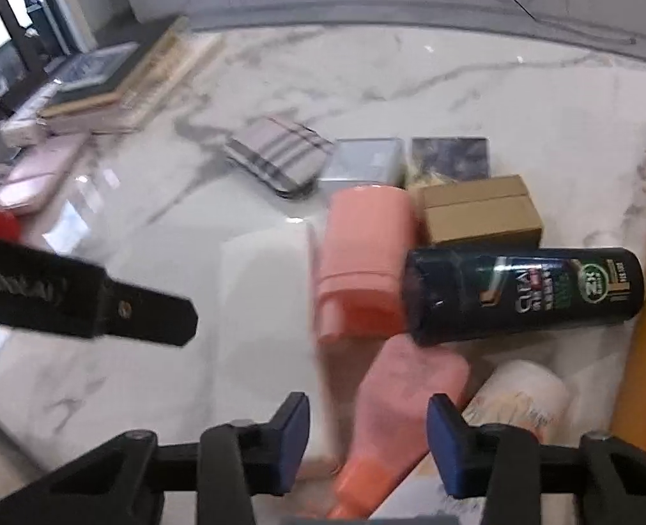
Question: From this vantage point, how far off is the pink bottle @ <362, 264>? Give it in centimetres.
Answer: 25.0 centimetres

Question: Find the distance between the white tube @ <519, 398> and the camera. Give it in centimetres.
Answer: 20.3 centimetres

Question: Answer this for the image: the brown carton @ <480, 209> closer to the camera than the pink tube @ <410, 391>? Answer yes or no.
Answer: no

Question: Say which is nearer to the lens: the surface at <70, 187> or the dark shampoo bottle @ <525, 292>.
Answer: the dark shampoo bottle @ <525, 292>

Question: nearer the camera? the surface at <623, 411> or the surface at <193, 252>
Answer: the surface at <623, 411>

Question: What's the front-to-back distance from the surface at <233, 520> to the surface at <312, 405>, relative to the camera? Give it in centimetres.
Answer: 16.4 centimetres

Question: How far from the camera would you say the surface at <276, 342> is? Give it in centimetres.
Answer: 25.5 centimetres

